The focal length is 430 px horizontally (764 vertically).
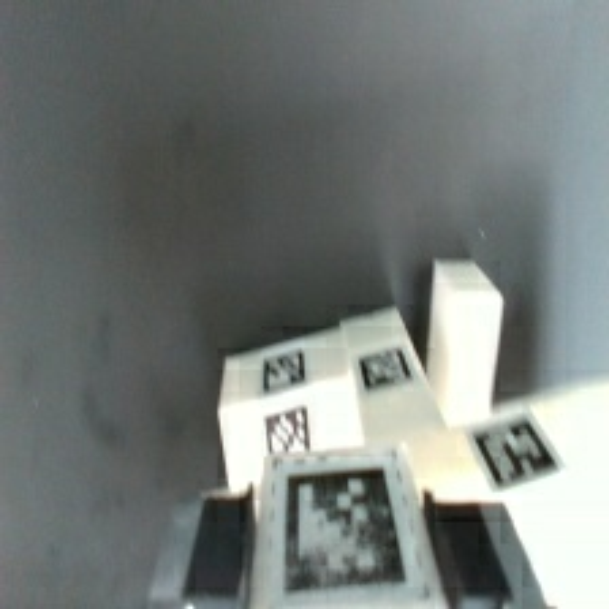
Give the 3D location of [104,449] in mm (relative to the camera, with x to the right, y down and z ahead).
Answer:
(-107, 44, 227)

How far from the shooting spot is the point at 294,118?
0.661ft

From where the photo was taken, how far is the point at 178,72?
194mm

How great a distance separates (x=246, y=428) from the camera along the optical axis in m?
0.193

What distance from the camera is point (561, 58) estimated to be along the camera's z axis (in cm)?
20.5

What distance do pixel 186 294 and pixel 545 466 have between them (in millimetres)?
159

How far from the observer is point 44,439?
0.223 meters

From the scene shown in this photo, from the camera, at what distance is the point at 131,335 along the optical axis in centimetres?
21.6

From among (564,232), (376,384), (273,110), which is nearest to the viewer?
(376,384)

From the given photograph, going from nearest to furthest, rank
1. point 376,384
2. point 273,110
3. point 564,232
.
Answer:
point 376,384, point 273,110, point 564,232

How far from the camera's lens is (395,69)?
200mm

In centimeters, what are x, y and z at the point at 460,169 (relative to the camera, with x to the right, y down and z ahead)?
(7.5, -3.6, 21.1)

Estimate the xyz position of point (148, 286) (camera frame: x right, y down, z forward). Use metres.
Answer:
(-0.079, -0.004, 0.212)

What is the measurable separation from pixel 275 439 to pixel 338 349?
0.039 m

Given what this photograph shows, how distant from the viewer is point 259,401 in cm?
19.3

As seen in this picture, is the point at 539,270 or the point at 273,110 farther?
the point at 539,270

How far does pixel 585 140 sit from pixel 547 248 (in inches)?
1.34

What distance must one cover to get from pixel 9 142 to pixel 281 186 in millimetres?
123

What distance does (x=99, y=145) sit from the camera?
198mm

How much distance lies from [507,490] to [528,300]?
11.7 centimetres

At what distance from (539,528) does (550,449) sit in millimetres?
15

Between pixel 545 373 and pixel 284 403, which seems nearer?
pixel 284 403
